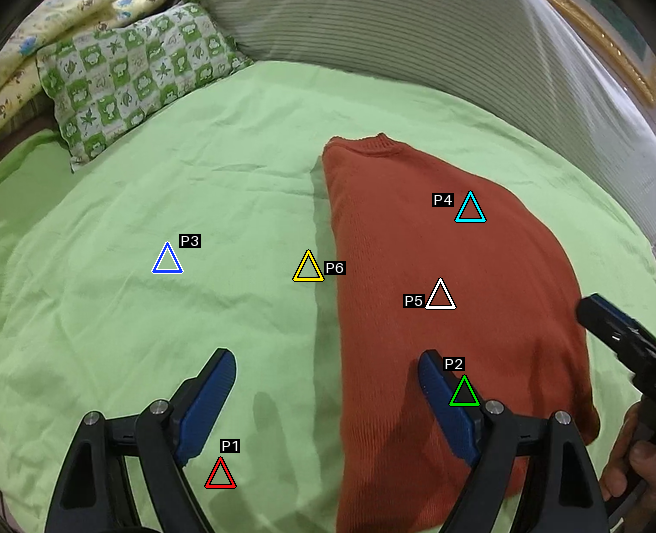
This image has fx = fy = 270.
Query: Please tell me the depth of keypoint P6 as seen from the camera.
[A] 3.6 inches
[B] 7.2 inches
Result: B
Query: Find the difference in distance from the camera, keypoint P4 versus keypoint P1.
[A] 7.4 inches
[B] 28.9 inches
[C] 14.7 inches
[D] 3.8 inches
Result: D
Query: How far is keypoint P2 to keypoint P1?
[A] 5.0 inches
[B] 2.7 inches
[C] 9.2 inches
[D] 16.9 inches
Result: A
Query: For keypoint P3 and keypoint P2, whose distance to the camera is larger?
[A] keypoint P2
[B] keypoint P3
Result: B
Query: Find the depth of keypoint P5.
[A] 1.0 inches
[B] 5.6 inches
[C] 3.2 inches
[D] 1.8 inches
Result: B
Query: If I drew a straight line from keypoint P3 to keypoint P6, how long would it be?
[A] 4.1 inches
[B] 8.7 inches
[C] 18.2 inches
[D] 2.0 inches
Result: A
